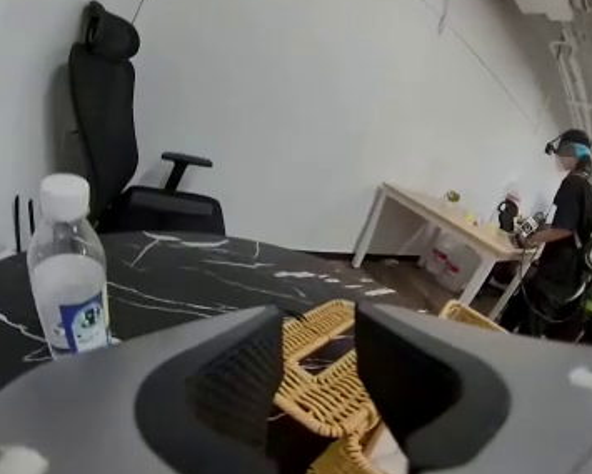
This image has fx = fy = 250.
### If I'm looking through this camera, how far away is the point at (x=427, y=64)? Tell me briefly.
The estimated depth of the point at (x=427, y=64) from the camera is 137.0 cm.

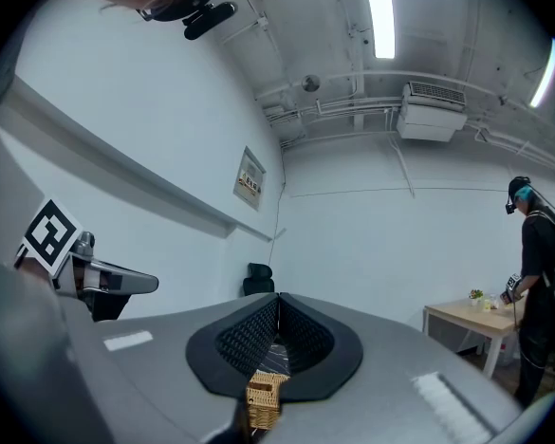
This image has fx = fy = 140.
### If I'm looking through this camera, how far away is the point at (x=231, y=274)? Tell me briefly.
The estimated depth of the point at (x=231, y=274) from the camera is 114.1 cm.

